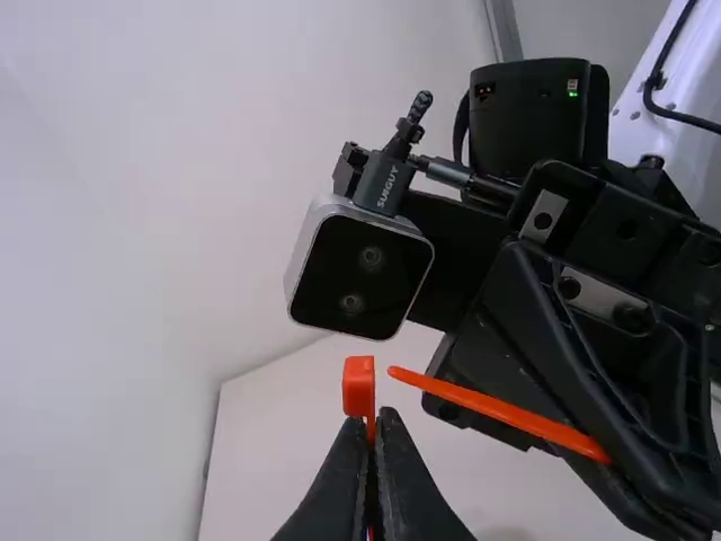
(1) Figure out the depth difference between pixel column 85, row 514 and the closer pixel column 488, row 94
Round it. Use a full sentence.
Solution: Behind pixel column 488, row 94, at a greater camera distance, sits pixel column 85, row 514, by 26cm.
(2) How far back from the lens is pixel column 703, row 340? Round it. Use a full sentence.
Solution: The picture puts pixel column 703, row 340 at a depth of 13cm.
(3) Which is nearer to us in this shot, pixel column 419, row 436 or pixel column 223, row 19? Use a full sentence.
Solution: Out of pixel column 419, row 436 and pixel column 223, row 19, closest to the camera is pixel column 419, row 436.
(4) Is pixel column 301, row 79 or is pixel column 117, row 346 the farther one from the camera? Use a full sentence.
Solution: Of pixel column 301, row 79 and pixel column 117, row 346, the one farther from the camera is pixel column 301, row 79.
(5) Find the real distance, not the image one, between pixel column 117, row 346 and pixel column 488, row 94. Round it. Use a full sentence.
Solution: As the crow flies, pixel column 117, row 346 to pixel column 488, row 94 is 67cm.
